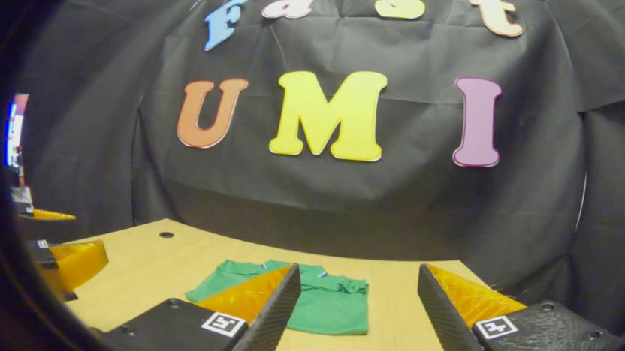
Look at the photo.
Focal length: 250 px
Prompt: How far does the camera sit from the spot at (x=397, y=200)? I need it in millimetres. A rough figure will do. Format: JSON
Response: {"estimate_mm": 646}

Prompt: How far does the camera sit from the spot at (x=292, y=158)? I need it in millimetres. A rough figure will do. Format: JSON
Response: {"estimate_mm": 733}

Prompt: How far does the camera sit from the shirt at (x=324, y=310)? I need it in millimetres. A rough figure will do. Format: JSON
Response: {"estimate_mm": 432}

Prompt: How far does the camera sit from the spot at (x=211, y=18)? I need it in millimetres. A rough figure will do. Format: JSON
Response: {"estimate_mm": 912}

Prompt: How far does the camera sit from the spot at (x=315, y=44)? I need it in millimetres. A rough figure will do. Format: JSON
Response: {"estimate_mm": 750}

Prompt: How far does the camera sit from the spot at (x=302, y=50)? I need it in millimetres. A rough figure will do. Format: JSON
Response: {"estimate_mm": 762}

